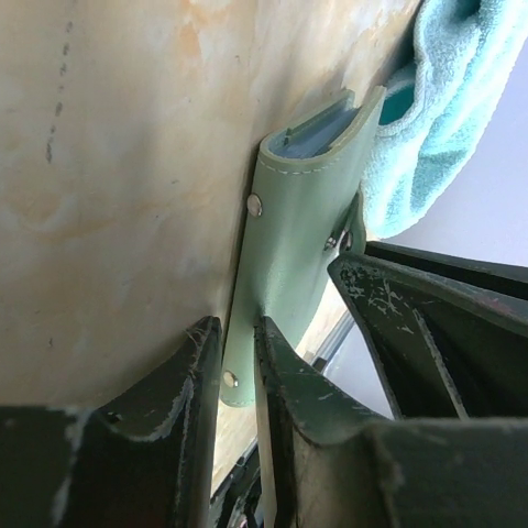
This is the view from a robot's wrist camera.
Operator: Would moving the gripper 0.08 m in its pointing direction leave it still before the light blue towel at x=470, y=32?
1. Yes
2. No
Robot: 1
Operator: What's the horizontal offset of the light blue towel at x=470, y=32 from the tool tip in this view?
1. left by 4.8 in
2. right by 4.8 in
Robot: 2
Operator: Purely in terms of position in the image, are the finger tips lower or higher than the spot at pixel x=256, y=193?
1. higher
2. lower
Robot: 2
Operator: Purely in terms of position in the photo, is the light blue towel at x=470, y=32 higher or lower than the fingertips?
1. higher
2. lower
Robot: 1
